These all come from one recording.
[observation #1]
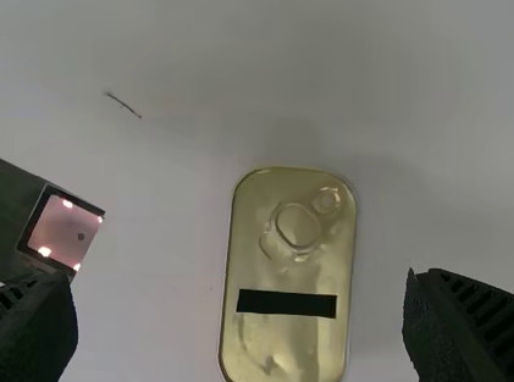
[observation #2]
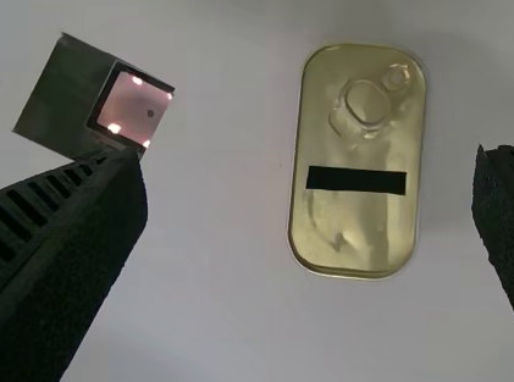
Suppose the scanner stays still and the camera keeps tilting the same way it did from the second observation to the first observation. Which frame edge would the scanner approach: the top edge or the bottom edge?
the bottom edge
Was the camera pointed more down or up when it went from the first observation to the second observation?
down
